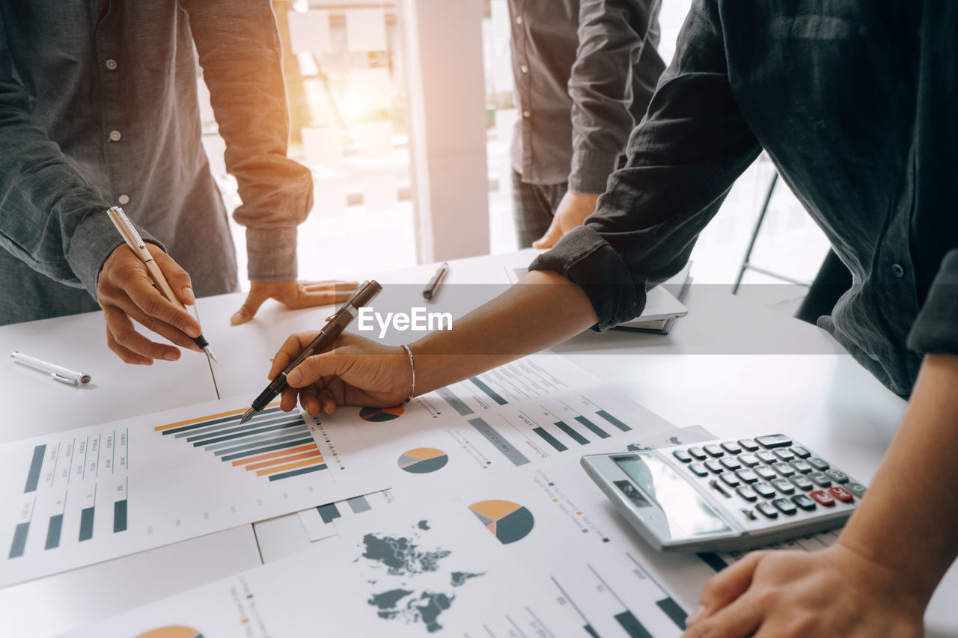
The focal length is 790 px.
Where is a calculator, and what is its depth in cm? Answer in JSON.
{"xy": [725, 491], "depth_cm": 52.0}
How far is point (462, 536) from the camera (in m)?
0.510
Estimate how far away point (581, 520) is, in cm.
52.2
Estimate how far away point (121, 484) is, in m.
0.580
